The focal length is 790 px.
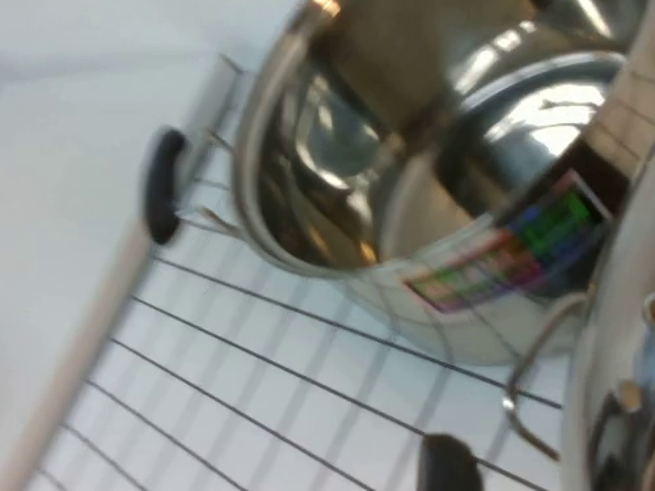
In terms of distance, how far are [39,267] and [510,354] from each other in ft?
2.015

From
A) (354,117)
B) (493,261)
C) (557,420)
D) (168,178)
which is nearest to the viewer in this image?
(493,261)

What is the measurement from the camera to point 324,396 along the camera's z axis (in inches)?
19.52

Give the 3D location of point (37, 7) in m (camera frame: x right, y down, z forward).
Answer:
(-0.339, -0.279, 0.941)

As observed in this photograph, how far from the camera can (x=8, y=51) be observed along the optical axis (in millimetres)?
1140

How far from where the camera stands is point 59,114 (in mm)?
1054

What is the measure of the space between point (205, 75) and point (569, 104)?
0.463 meters

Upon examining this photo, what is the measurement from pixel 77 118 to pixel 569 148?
2.704 feet

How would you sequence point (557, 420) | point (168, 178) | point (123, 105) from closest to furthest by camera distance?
1. point (557, 420)
2. point (168, 178)
3. point (123, 105)

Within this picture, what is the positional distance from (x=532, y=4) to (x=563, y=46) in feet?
0.102

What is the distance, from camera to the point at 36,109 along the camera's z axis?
1.124 metres

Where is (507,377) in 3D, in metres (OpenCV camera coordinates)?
(0.094, 0.069, 0.417)

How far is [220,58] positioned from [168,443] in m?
0.435

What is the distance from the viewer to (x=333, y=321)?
52.6 centimetres

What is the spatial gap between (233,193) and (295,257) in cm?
7.0

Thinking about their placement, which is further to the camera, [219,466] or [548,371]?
[219,466]

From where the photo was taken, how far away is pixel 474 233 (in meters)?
0.311

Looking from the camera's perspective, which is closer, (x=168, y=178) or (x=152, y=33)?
(x=168, y=178)

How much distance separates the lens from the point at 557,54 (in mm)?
482

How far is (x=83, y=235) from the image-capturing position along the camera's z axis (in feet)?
2.741

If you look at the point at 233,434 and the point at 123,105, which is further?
the point at 123,105

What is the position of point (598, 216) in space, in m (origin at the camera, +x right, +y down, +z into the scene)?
(0.109, -0.012, 0.328)

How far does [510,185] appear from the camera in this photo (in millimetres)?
486
